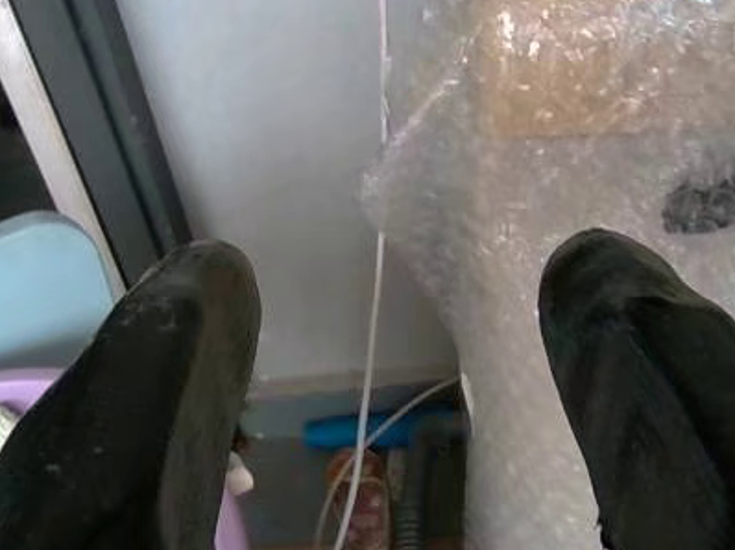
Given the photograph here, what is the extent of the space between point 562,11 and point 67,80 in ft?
2.095

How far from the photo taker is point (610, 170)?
0.208 meters

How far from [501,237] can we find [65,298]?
12.18 inches

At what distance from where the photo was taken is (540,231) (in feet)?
0.735

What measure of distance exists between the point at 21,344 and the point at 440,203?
313 millimetres

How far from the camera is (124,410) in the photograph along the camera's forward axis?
0.064 meters

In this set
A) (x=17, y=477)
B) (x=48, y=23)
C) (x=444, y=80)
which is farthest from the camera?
(x=48, y=23)

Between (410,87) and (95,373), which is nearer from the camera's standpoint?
(95,373)

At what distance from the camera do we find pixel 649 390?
7.2 centimetres

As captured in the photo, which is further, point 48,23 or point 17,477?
point 48,23

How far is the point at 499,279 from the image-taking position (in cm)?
23.9

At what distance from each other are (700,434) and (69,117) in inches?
30.25

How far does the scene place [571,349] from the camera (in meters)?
0.094

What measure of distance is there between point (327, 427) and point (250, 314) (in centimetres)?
88.9

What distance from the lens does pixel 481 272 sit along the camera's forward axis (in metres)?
0.242

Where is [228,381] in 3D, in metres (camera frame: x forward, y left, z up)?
(0.087, 0.016, -0.012)

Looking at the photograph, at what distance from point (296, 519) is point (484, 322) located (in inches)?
31.79

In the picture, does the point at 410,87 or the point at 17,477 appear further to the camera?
the point at 410,87

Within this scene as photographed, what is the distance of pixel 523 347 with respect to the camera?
24.6 cm

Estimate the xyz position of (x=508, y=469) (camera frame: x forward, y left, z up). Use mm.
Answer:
(279, -52, -72)

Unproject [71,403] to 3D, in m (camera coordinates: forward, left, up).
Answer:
(0.065, 0.026, -0.011)

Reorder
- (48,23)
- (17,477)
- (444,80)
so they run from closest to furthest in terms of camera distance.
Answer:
(17,477) → (444,80) → (48,23)

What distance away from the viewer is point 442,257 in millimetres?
252
